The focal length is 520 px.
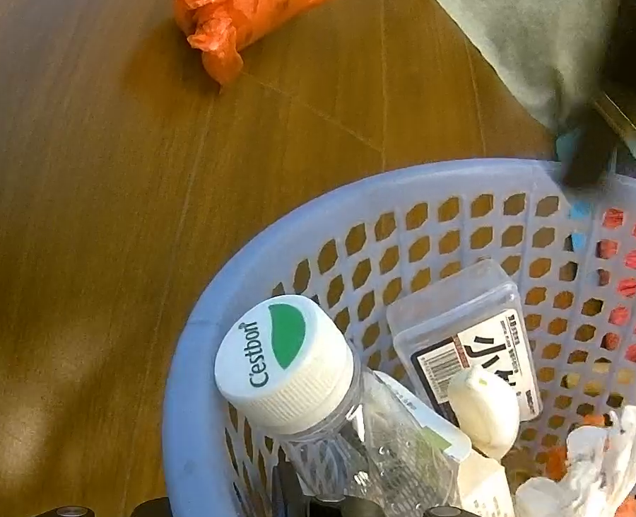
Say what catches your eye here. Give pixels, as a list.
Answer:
- white cap (292, 364)

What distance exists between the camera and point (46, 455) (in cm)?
19.3

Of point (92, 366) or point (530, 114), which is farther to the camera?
point (530, 114)

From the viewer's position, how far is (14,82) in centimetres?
24.1

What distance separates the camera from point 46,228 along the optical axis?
22.8 centimetres

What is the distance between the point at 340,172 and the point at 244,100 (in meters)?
0.082

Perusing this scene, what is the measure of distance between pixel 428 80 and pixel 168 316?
14.83 inches

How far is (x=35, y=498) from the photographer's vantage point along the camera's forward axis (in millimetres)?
183

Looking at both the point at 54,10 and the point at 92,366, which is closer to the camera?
the point at 92,366

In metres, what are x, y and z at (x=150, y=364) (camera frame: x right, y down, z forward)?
(-0.079, 0.049, 0.237)

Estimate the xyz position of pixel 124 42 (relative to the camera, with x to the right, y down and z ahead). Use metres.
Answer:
(-0.112, -0.139, 0.294)

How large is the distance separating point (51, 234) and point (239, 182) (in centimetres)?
11.6

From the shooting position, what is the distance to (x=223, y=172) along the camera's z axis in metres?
0.304

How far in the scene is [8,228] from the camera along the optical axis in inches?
8.49

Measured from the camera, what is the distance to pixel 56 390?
0.205 metres

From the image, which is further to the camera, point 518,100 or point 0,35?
point 518,100

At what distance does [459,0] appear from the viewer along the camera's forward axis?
2.070 feet

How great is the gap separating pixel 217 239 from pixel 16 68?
5.94 inches
